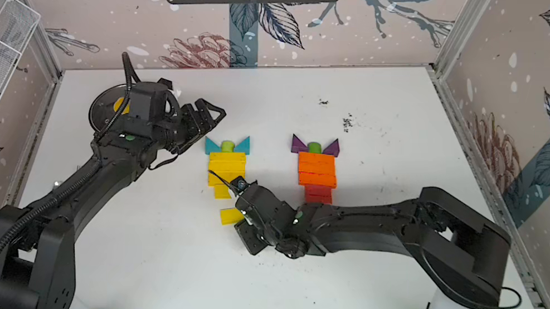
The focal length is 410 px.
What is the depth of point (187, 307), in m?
0.813
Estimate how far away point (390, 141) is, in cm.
106.5
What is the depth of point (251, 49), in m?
1.226
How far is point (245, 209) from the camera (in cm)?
71.4
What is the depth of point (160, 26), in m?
1.156
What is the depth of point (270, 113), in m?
1.124
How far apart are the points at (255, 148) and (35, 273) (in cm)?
67.0
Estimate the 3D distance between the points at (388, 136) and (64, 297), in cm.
87.3
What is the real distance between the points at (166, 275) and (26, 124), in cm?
61.0
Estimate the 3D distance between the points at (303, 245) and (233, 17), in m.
0.692
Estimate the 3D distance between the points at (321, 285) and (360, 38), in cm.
70.7
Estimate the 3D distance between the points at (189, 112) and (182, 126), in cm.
2.9
